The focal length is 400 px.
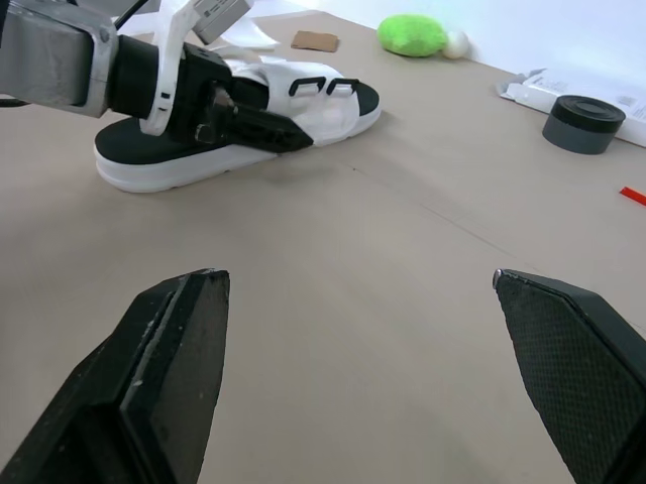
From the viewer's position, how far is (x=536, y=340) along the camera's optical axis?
8.2cm

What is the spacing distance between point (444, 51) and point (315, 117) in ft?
1.196

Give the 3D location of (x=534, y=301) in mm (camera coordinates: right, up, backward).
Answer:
(45, -12, -83)

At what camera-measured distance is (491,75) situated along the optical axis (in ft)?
1.798

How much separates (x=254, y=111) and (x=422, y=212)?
0.139m

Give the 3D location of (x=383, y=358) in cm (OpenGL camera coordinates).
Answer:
(2.6, -5.1, -17.5)

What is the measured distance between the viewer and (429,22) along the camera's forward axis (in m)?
0.569

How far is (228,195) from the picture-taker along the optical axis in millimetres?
270

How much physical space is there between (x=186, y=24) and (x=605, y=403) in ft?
0.889

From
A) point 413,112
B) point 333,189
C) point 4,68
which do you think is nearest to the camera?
point 4,68

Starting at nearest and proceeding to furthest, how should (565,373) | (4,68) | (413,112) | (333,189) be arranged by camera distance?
(565,373)
(4,68)
(333,189)
(413,112)

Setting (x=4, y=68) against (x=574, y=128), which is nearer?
(x=4, y=68)

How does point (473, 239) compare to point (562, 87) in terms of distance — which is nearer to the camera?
point (473, 239)

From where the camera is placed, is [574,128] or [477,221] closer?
[477,221]

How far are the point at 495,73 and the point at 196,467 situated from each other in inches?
24.60

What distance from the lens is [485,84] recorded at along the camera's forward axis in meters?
0.515

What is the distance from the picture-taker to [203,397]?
0.074m

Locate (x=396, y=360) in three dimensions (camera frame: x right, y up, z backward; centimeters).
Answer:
(3.1, -5.2, -17.3)

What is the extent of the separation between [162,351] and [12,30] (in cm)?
22.3

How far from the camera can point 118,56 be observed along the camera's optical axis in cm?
22.6

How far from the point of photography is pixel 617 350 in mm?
61

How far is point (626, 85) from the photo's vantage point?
47.8 cm

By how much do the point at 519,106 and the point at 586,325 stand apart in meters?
0.473
